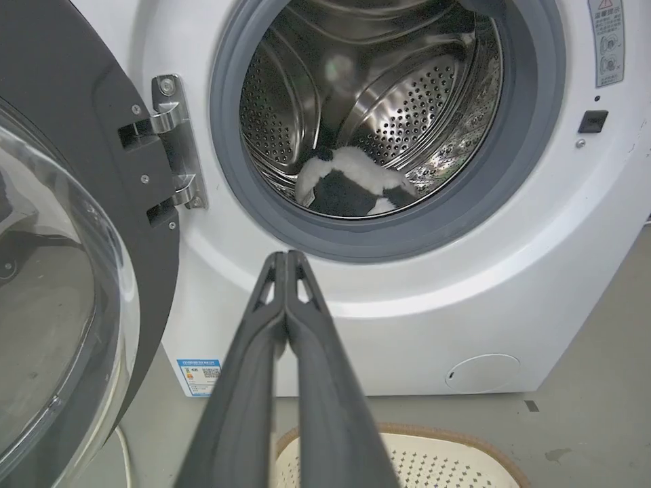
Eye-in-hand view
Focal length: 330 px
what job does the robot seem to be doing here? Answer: it seems to be loading or unloading a washing machine.
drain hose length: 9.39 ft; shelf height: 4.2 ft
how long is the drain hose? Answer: the drain hose is 9.39 ft long.
Given 300 mm, is the spot at x=594, y=454 nearer the camera than that? Write 1 for yes and 0 for no. Answer: 0
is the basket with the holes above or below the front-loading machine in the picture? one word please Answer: below
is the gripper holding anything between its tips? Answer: no, the gripper's tips are closed with nothing between them.
Camera distance of the plush laundry located at x=352, y=186 (mm)? Answer: 540 mm
